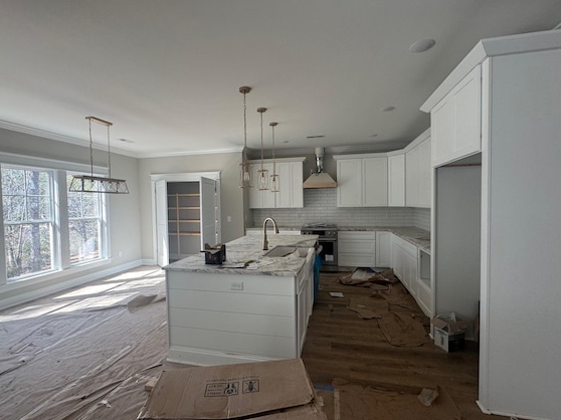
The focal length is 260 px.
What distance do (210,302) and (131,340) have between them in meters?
1.24

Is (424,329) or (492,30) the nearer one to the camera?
(492,30)

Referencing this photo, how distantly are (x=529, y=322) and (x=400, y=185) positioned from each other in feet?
11.7

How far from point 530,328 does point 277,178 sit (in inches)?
185

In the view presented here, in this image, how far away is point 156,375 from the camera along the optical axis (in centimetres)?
222

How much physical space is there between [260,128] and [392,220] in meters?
3.49

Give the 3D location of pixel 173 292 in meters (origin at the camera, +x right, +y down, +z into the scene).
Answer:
(-0.98, 0.76, 2.36)

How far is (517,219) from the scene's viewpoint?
1684 millimetres

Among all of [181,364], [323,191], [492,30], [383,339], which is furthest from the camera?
[323,191]

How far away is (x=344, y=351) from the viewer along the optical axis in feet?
8.34

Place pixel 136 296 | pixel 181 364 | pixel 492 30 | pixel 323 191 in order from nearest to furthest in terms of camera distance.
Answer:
pixel 492 30 < pixel 181 364 < pixel 136 296 < pixel 323 191

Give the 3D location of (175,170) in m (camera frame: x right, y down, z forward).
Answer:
(-2.44, -0.92, 6.01)

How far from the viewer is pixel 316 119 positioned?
12.7ft

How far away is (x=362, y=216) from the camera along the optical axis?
19.2ft

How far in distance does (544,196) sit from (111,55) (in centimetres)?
329

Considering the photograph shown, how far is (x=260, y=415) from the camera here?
2.48 ft

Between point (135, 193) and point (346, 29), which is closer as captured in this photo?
point (346, 29)

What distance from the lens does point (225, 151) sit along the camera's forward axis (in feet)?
19.0

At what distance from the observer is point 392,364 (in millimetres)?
2335

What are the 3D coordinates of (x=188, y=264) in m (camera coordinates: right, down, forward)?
(-0.84, 0.50, 2.37)

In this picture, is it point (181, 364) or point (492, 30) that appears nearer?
point (492, 30)

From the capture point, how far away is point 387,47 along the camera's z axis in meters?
2.10

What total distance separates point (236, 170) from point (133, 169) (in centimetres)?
246
